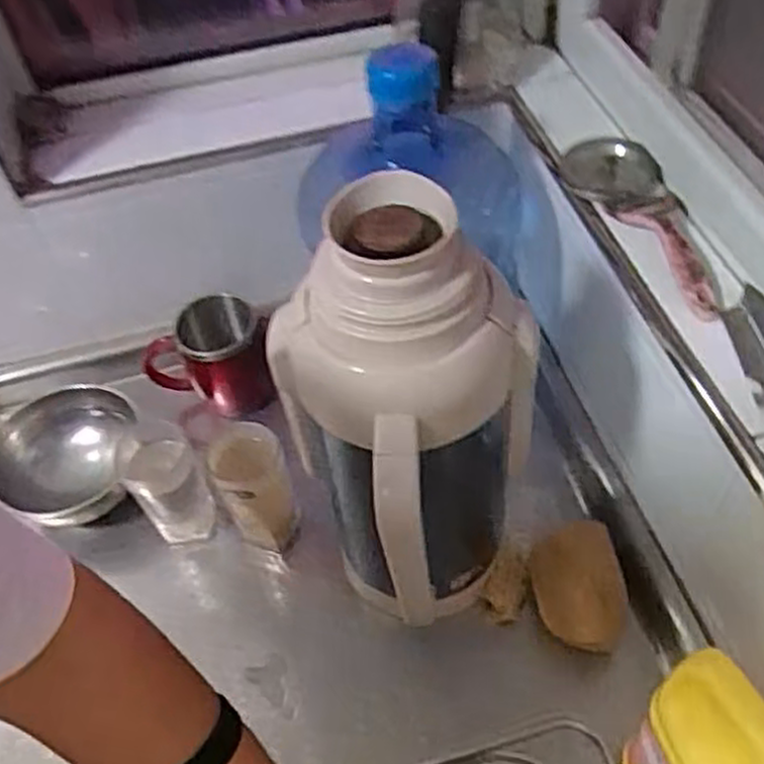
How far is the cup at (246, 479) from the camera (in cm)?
74.7
